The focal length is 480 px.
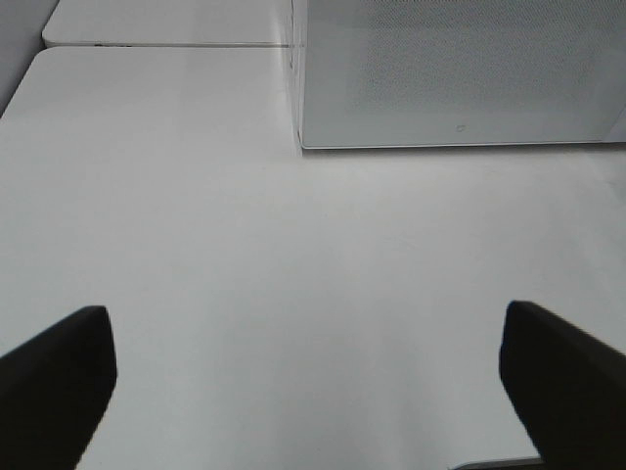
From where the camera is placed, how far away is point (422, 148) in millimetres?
543

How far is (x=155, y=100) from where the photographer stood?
0.596 metres

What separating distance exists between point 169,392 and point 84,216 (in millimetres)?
206

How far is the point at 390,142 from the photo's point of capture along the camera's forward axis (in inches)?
20.55

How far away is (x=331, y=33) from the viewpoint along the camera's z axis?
41.9 cm

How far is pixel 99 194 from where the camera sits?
491 millimetres

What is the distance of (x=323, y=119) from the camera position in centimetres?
48.8

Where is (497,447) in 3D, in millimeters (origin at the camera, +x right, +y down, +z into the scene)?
(129, 162, 337)

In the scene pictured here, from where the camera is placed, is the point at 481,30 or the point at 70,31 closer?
the point at 481,30

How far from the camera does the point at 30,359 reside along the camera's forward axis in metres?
0.089

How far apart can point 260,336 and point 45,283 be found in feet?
0.638

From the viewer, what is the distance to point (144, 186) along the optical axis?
499mm

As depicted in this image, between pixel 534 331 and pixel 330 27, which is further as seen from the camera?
pixel 330 27

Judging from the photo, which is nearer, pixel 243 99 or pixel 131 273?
pixel 131 273

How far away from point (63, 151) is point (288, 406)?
375mm

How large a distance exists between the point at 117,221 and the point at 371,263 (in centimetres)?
24.5

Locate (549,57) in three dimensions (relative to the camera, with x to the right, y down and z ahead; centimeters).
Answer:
(22.4, -14.7, 45.9)

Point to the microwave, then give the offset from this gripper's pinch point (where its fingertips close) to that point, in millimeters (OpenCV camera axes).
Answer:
[459,68], offset (140, -170, 340)
